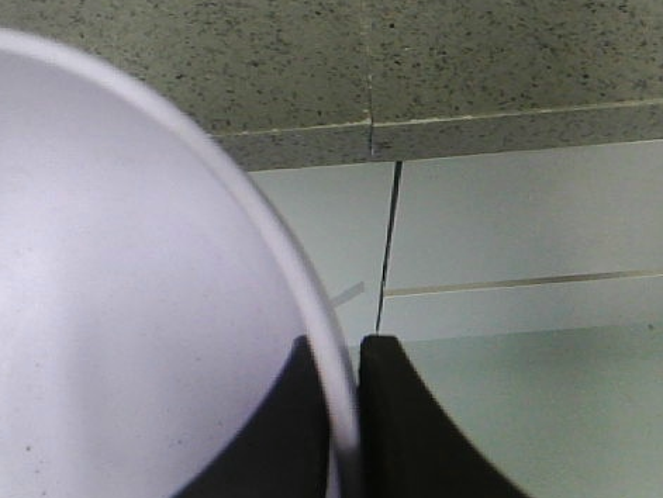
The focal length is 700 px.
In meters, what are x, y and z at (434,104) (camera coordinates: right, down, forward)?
(0.046, -0.064, 0.305)

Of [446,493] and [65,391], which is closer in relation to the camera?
[446,493]

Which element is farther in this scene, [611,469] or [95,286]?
[611,469]

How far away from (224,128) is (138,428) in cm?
17.5

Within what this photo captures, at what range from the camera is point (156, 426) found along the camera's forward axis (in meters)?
0.152

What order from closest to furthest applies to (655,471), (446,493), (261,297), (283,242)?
1. (446,493)
2. (283,242)
3. (261,297)
4. (655,471)

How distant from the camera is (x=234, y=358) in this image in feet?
0.472

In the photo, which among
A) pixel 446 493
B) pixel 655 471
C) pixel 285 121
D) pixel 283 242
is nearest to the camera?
pixel 446 493

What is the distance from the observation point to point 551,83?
12.10 inches

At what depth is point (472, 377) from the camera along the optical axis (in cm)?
104.0

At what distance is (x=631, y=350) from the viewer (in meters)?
1.046

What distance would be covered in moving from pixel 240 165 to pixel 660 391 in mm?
915

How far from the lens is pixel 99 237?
5.92 inches

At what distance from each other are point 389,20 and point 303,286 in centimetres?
24.1

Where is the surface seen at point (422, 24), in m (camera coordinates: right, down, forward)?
(0.042, -0.104, 0.316)

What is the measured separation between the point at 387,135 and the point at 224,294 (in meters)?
0.185

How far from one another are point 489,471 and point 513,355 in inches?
38.90

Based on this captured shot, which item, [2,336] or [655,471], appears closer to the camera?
[2,336]

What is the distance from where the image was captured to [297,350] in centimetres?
10.9

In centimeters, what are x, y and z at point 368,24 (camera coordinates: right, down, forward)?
(1.7, -10.4, 31.6)

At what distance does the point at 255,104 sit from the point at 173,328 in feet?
0.577

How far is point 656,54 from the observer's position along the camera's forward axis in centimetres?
30.9

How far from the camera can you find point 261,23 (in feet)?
1.041
